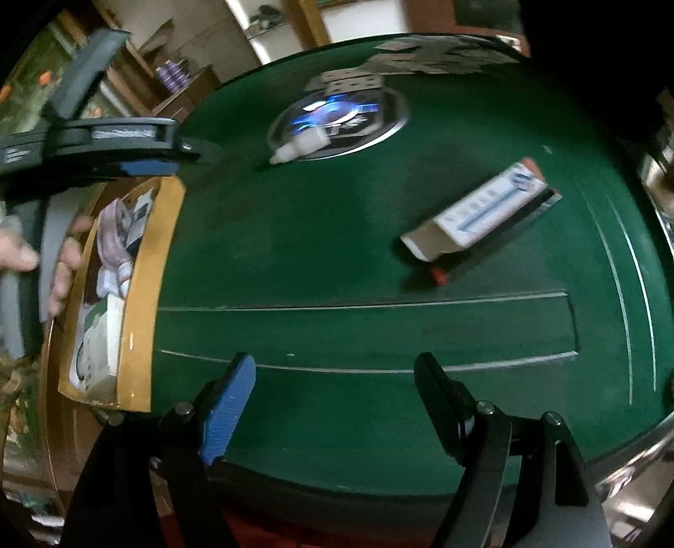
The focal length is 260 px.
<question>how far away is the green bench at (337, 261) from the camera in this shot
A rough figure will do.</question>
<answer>0.20m.</answer>
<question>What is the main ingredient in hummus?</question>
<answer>Chickpeas</answer>
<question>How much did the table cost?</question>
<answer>Can't tell from the photo</answer>
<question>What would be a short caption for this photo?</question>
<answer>Gripper over a green table</answer>
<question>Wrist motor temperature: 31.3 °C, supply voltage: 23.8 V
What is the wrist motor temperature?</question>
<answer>31.3 °C</answer>
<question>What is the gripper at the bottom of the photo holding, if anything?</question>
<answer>It isn't holding anything; its jaws are open.</answer>
